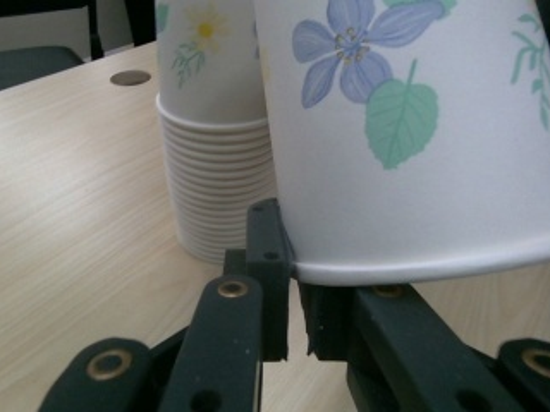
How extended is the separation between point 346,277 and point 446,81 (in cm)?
4.2

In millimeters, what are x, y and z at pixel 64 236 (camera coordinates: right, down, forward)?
(-148, 21, 253)

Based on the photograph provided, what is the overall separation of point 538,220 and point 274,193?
16.3 cm

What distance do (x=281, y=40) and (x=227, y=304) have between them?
0.199 feet

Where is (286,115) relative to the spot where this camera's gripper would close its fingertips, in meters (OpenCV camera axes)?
(0.000, -0.029, -0.025)

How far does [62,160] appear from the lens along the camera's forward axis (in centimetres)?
31.9

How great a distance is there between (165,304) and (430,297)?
0.534 ft

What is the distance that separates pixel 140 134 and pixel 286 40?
12.02 inches

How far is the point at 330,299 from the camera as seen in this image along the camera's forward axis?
80 mm

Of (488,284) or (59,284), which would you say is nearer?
(59,284)

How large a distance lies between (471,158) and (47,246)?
0.859ft

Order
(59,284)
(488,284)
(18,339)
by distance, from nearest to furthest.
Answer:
(18,339) → (59,284) → (488,284)

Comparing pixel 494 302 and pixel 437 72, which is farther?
pixel 494 302

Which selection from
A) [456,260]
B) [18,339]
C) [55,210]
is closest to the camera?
[456,260]

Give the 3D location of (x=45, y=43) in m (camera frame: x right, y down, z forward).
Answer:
(-0.764, -0.541, 1.189)

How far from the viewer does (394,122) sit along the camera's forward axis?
0.074 meters

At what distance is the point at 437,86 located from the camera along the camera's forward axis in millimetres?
72

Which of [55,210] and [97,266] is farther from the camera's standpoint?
[55,210]

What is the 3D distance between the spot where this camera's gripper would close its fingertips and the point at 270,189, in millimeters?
108

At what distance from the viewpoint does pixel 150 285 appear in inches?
8.95

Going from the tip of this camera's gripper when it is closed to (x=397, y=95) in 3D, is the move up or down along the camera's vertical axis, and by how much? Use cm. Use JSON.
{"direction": "up", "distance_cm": 2.9}

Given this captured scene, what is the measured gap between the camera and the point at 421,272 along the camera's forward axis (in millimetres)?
71

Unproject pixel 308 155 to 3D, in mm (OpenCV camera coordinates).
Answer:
(7, -11, 84)

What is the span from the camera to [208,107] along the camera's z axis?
0.567 feet

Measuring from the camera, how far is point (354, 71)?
7.6 centimetres

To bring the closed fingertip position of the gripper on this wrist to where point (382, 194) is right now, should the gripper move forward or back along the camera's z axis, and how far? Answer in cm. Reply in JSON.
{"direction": "back", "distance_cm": 3.9}

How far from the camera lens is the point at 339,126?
78 millimetres
